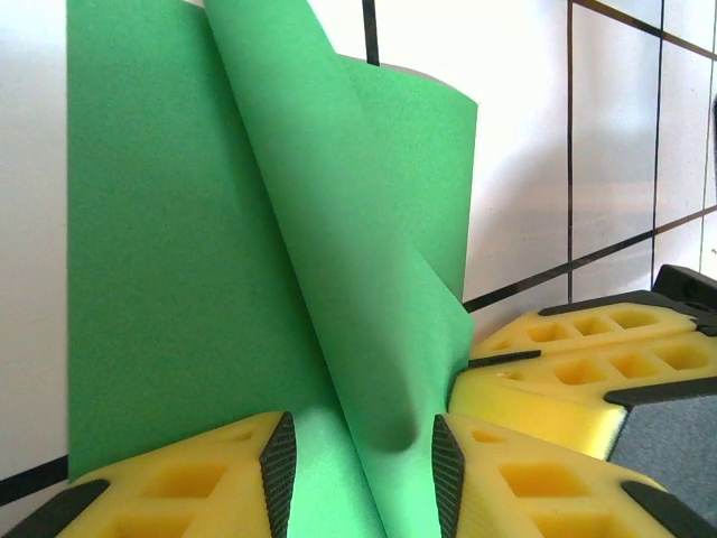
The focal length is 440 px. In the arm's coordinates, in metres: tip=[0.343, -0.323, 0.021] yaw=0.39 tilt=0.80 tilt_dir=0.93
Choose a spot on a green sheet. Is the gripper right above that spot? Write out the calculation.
Green sheet: at (195, 336)
Where the gripper would land: (341, 422)
Gap right in the image ≈ -0.030 m
Gap up in the image ≈ 0.023 m
Image right, in the arm's axes = (cos(yaw), sin(yaw)) = (cos(0.39), sin(0.39)) = (0.925, 0.380)
Image up, in the arm's axes = (-sin(yaw), cos(yaw)) = (-0.380, 0.925)
Move = gap right × image right + gap up × image up = -0.030 × (0.925, 0.380) + 0.023 × (-0.380, 0.925) = (-0.036, 0.010) m
Target = tip + move = (0.343, -0.323) + (-0.036, 0.010) = (0.307, -0.313) m
Distance to move = √((-0.036)² + 0.010²) = 0.037 m
Lined up (within 0.02 m)? 0.037 ≥ 0.02, so no
